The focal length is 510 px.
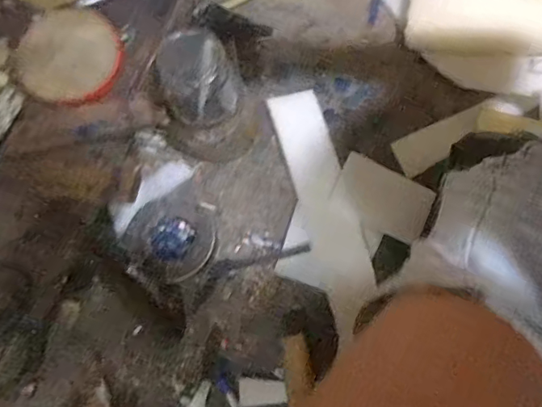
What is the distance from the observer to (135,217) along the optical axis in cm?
69.4

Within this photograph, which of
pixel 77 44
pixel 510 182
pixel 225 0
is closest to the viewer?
pixel 510 182

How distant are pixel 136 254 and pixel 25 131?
0.22 meters

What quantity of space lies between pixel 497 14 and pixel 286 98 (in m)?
0.31

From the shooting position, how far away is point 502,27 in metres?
0.64

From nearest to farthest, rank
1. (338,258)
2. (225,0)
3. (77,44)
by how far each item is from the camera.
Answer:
(77,44)
(338,258)
(225,0)

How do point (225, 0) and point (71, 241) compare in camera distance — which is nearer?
point (71, 241)

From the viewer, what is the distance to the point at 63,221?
22.94 inches

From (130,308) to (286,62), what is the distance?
0.39 metres

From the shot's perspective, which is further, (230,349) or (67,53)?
(230,349)

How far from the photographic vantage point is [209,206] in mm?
701

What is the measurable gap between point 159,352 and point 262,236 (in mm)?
190

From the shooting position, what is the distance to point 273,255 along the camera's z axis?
677 millimetres

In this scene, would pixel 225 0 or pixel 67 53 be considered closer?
pixel 67 53

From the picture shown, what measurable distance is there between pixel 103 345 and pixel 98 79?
33.2 centimetres

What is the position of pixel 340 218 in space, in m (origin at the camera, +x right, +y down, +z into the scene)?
(0.092, 0.019, 0.664)

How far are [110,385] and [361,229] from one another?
363 mm

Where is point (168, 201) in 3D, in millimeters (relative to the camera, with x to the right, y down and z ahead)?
(-133, -4, 699)

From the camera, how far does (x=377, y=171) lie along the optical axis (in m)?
0.68

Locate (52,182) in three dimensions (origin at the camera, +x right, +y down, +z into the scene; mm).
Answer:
(-212, -21, 535)

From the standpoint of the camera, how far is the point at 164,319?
67.4cm

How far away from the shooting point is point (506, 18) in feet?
2.09

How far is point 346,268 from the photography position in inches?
25.52
